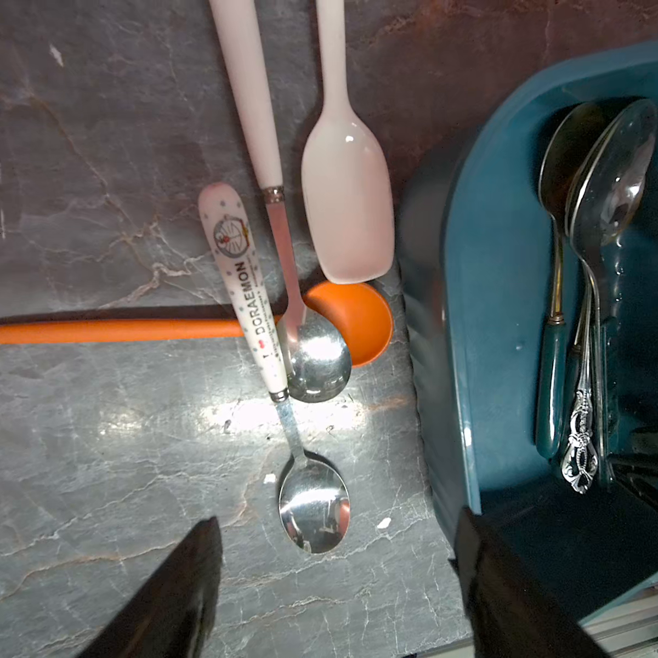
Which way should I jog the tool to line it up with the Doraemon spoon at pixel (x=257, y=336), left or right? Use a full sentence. To reach the Doraemon spoon at pixel (x=257, y=336), the hand has to go left.
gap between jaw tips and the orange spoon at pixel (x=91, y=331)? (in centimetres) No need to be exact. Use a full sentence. The distance separating the orange spoon at pixel (x=91, y=331) from the fingertips is 12 cm.
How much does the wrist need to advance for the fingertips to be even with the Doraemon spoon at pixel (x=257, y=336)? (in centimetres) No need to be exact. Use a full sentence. Along the tool axis, the Doraemon spoon at pixel (x=257, y=336) sits beyond the tool tip by 7 cm.
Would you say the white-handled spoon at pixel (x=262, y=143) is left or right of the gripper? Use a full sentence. To line up with the white-handled spoon at pixel (x=262, y=143), the gripper must shift left.
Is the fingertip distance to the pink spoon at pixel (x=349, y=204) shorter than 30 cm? Yes
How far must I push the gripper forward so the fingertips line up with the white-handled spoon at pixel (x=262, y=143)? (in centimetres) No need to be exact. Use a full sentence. The fingertips would draw even with the white-handled spoon at pixel (x=262, y=143) after a forward move of 9 cm.
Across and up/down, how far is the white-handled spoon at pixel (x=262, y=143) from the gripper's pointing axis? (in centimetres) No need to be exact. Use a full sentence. The gripper should go 3 cm to the left and 8 cm up.
